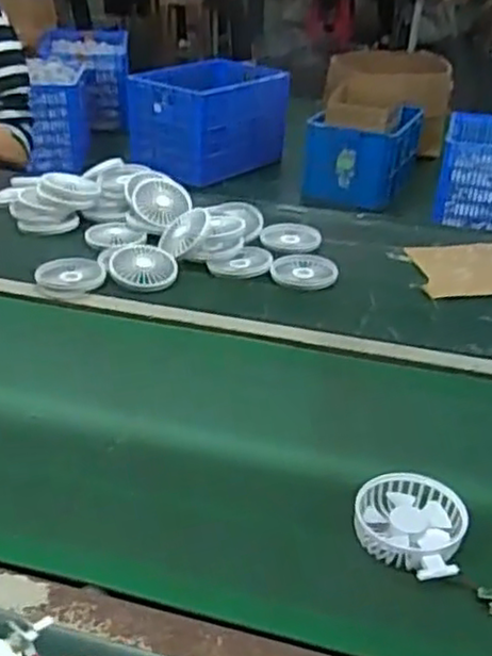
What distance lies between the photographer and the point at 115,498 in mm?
633

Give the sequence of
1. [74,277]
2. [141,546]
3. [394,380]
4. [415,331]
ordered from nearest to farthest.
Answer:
[141,546]
[394,380]
[415,331]
[74,277]

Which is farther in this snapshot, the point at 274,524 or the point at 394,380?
the point at 394,380

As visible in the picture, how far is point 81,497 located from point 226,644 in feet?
0.682

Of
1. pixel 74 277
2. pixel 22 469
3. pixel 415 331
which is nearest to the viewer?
pixel 22 469

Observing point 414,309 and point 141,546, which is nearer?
point 141,546

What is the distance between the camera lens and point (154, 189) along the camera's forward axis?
3.813 feet

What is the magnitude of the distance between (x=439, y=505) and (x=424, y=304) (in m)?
0.410

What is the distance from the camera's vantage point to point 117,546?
0.586 meters

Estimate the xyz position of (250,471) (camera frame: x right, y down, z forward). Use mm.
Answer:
(4, 135, 665)

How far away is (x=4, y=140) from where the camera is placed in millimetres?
1524

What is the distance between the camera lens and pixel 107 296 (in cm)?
95.6

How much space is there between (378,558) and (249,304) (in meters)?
0.447

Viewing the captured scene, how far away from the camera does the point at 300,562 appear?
1.886 feet

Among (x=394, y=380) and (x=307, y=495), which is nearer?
(x=307, y=495)

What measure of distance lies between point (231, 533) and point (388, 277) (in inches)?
21.17

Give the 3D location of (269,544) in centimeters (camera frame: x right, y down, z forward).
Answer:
(2.0, 18.3, 59.3)

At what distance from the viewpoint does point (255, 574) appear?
0.567m

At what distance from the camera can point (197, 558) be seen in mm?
581

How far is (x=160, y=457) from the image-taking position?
68.3 cm

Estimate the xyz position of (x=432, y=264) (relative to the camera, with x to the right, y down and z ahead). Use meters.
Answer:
(0.272, -0.088, 1.088)

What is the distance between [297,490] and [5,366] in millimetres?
367

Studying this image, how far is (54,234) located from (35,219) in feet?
0.131
